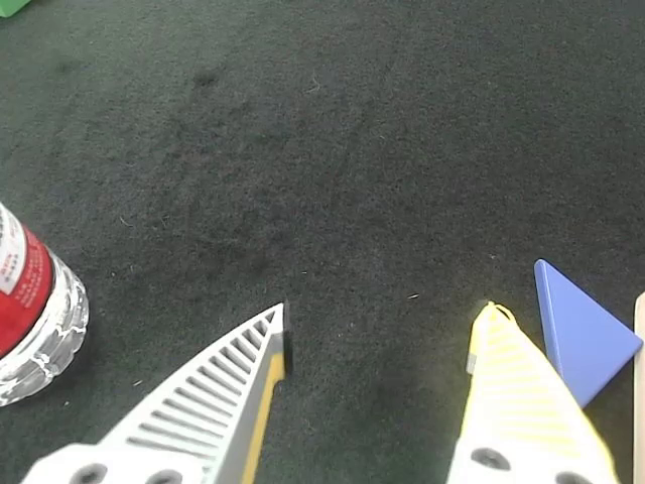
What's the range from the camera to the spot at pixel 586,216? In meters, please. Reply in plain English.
The spot at pixel 586,216 is at a depth of 0.211 m.
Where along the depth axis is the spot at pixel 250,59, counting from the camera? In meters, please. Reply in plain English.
The camera sees the spot at pixel 250,59 at a depth of 0.282 m.
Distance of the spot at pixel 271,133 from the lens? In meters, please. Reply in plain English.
The distance from the camera to the spot at pixel 271,133 is 0.246 m.
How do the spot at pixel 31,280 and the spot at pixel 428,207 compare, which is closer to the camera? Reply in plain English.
In the comparison between the spot at pixel 31,280 and the spot at pixel 428,207, the closer to the camera is the spot at pixel 31,280.
